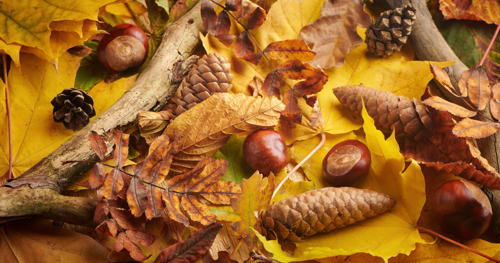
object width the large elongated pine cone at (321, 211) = 30 mm
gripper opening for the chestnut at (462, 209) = 38 mm
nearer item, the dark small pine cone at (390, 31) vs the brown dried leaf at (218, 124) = the brown dried leaf
